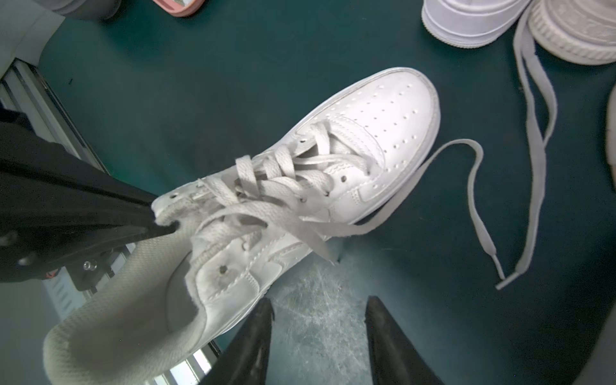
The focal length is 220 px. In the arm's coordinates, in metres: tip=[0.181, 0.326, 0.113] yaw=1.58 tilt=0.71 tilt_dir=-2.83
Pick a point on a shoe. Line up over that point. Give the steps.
Shoe: at (465, 23)
Spot straight below the gripper: (339, 275)
Error right in the image: about 0.105 m
Error up in the image: about 0.184 m
Image right, in the arm's axes = (cos(yaw), sin(yaw)) = (cos(1.58), sin(1.58)) = (-0.009, 1.000)
Image up, in the arm's axes = (-sin(yaw), cos(yaw)) = (-1.000, -0.009)
Move = error right * image right + error up * image up = 0.105 * (-0.009, 1.000) + 0.184 * (-1.000, -0.009) = (-0.185, 0.103) m
New position = tip + move = (0.181, 0.326) + (-0.185, 0.103) = (-0.004, 0.429) m
Distance to move = sqrt((-0.185)^2 + 0.103^2) = 0.212 m
Lined up before the move (within 0.02 m)? 0.212 >= 0.02, so no
